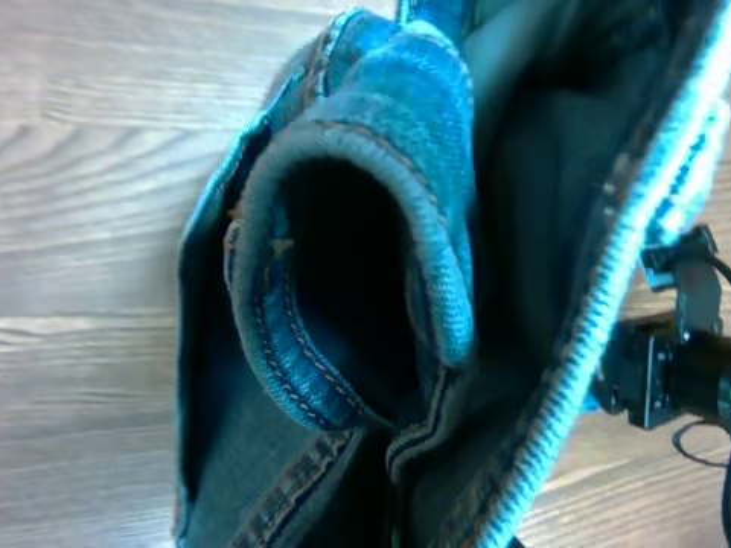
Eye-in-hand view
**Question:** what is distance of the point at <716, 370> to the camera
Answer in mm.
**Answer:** ~285 mm

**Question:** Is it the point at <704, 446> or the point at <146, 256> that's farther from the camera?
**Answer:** The point at <704, 446>

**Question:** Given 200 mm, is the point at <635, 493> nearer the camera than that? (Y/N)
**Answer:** N

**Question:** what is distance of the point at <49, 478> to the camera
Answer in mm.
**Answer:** ~342 mm

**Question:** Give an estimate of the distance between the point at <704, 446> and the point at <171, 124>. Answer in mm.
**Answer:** ~551 mm

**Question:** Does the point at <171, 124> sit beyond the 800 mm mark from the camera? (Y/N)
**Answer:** N

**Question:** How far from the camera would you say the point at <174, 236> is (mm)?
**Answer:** ~352 mm

